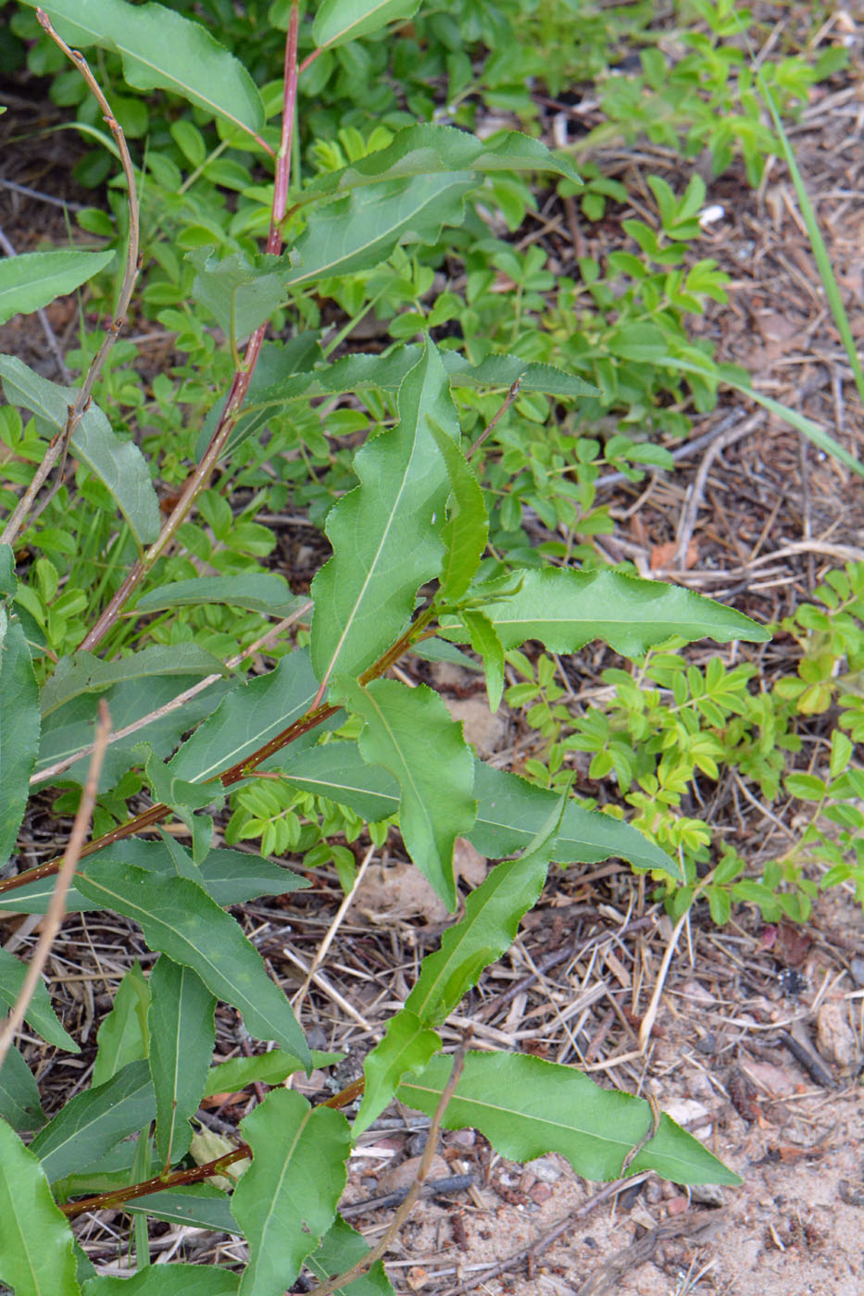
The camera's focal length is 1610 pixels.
**Question:** If I'm looking through this camera, how far away is the spot at pixel (88,981) (centimetres)? A rough figure will do. Reply in plain English.
**Answer:** Looks like 51 centimetres.

**Question:** how far apart the thin dried stick @ (175,700) and the reddish stem @ (194,1172)
(in centimetres) A rough figure will do. Reply in plain English.
**Answer:** My estimate is 13 centimetres.

**Question:** How far away does the thin dried stick @ (175,700) sit from the point where this was shot (centimetres)? A rough figure will do. Reply in plain English.
**Answer:** Approximately 47 centimetres.

**Question:** The spot at pixel (529,951) — depth (centimetres)? A rough figure will do. Reply in plain English.
**Answer:** I'd say 56 centimetres.

**Question:** If you stretched a string from the spot at pixel (354,958) straight to the spot at pixel (88,981), how long would it be (centimetres)? A rough figure will do. Reply in plain English.
**Answer:** About 9 centimetres.

